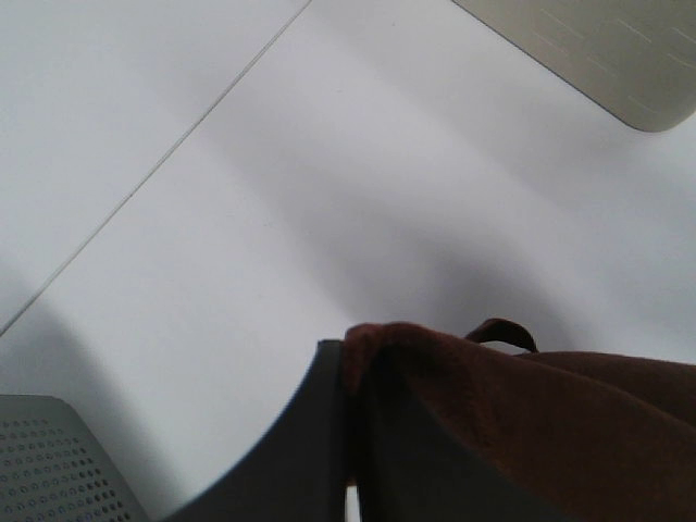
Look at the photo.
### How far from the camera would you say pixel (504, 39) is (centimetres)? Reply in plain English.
I'd say 49.9 centimeters.

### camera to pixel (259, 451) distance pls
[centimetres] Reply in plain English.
I'd estimate 7.6 centimeters.

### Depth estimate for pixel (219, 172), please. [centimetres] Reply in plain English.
50.9 centimeters.

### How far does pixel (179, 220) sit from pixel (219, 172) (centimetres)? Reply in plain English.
Straight line: 5.8 centimeters.

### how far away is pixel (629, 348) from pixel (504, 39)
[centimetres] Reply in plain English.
Roughly 29.0 centimeters in a straight line.

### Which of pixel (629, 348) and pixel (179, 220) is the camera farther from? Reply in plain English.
Pixel (179, 220) sits farther back.

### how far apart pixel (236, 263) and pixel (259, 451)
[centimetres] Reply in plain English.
41.6 centimeters or so.

